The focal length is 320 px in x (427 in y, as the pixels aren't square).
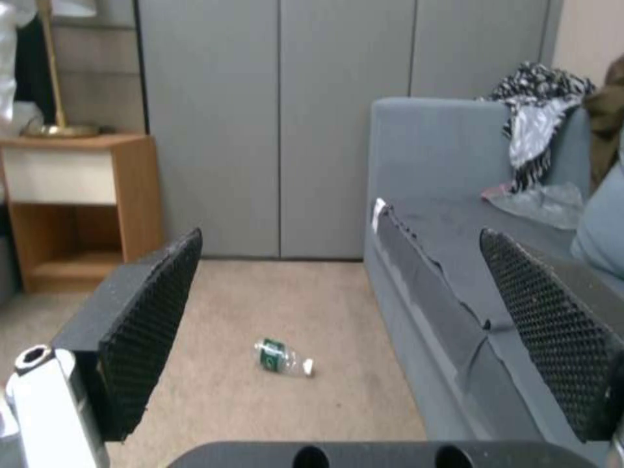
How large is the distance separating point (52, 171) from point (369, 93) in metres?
1.113

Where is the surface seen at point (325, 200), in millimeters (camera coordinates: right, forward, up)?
(56, 1353, 100)

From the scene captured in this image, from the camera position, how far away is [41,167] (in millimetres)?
985

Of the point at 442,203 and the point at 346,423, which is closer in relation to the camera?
the point at 346,423

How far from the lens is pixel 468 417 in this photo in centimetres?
48.5

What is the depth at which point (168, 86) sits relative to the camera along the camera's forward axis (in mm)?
1226

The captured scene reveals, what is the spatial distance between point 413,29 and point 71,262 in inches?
57.05

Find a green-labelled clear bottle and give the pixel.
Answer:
(284, 357)

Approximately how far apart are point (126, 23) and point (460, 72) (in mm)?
1278

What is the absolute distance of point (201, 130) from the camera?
1274mm

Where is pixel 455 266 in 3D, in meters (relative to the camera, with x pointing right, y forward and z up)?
(0.285, 0.631, -0.053)

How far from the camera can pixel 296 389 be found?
2.579 ft

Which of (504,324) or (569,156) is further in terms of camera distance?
(569,156)

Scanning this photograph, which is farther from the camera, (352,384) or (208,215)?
(208,215)

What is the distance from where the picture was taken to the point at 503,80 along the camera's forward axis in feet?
4.099

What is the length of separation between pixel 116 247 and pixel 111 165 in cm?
38.9

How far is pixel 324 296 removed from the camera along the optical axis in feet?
3.811

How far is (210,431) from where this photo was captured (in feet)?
2.230
